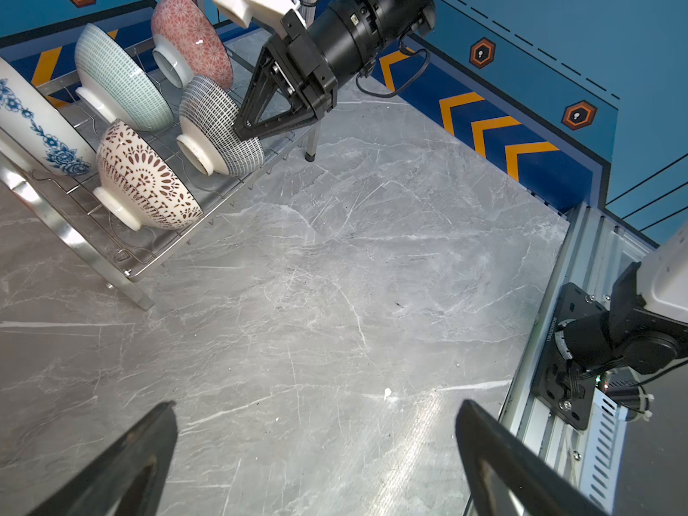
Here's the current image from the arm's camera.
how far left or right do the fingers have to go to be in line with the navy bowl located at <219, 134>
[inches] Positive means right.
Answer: -3.9
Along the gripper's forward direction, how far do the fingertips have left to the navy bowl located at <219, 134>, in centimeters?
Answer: 24.8
